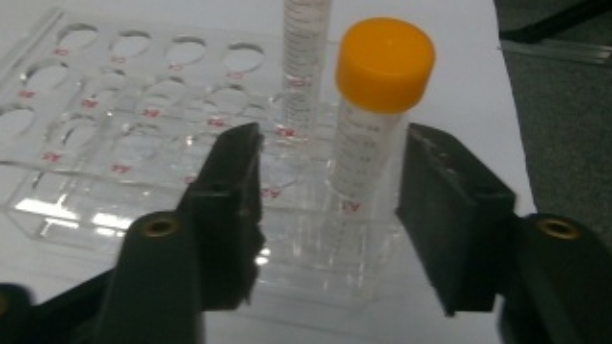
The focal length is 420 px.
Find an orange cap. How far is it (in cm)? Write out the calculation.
Location: (386, 60)
Opposite edges: (373, 109), (396, 20)
Apparent size = sqrt((396 - 373)**2 + (109 - 20)**2) = 92 px
Actual size ~ 2.1 cm
Distance = focal length * actual size / apparent size = 420 * 2.1 / 92 = 9.6 cm
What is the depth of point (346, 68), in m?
0.094
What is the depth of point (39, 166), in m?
0.136
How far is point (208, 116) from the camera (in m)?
0.150
